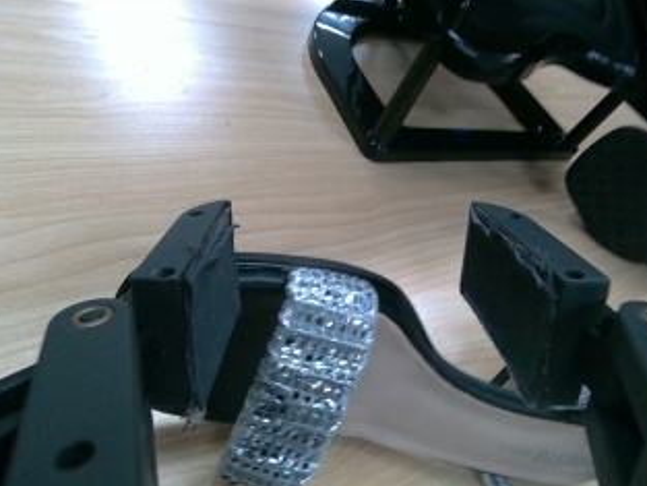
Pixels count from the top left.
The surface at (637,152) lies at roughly 0.34 metres from the camera.
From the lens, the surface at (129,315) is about 0.07 metres away.
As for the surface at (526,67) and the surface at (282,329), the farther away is the surface at (526,67).
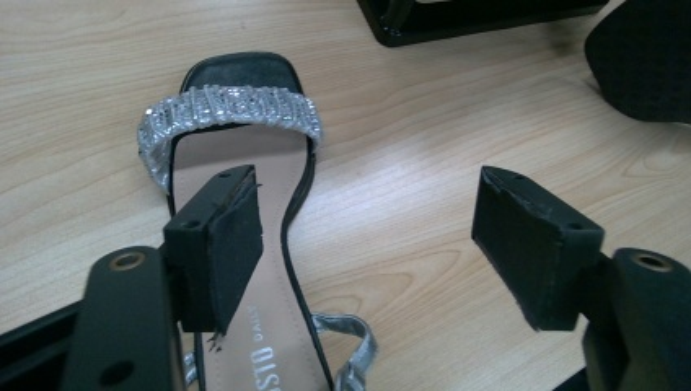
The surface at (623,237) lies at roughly 0.28 metres from the camera.
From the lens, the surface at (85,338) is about 0.05 metres away.
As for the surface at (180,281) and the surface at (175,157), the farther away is the surface at (175,157).
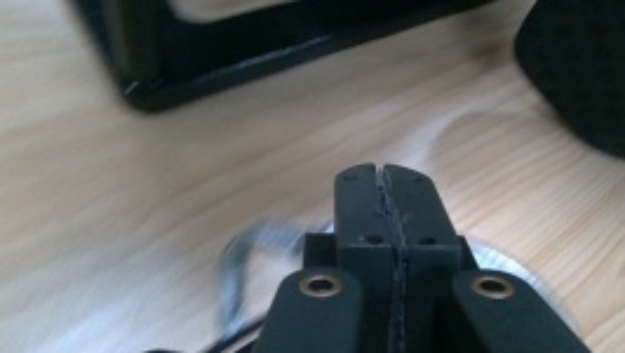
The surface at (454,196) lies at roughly 0.23 metres from the camera.
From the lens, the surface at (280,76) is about 0.25 metres away.
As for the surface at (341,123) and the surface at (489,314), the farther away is the surface at (341,123).
